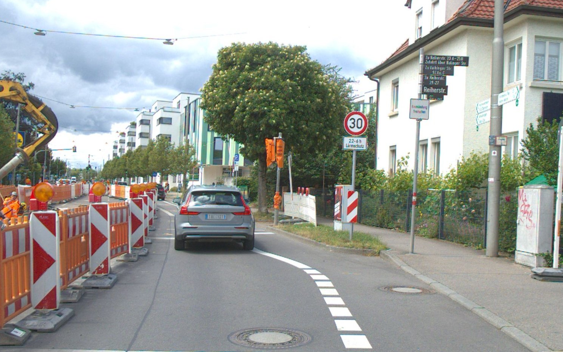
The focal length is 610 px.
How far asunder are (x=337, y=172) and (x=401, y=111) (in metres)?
6.87

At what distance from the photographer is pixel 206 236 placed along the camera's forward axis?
1295cm

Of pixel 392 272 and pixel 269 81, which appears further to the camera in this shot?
pixel 269 81

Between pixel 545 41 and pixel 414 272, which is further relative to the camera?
pixel 545 41

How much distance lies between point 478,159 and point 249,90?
9.28 metres

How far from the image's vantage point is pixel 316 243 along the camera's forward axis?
1555 centimetres

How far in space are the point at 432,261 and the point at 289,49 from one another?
600 inches

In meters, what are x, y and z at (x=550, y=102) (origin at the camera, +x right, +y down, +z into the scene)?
(9.36, -2.42, 21.22)

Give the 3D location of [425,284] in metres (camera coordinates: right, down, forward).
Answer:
(2.28, 1.65, 9.65)

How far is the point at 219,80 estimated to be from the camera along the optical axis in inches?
1005

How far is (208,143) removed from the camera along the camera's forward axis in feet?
244

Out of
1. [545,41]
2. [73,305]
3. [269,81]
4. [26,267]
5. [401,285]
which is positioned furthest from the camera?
[269,81]

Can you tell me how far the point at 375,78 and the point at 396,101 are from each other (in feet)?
9.31

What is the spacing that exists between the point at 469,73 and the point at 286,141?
759 cm

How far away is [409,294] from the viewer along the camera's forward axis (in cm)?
872

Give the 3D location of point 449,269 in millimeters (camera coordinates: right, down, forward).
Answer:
(3056, 1624, 11043)

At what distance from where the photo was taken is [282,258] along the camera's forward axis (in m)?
12.9

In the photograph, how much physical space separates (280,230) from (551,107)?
1035 centimetres

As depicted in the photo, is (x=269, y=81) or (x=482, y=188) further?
(x=269, y=81)

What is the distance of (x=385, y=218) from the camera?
69.2 feet

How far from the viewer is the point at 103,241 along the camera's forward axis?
9.09 metres

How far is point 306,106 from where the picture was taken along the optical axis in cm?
2459

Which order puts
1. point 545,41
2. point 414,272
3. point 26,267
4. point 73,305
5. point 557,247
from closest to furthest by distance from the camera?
point 26,267, point 73,305, point 414,272, point 557,247, point 545,41
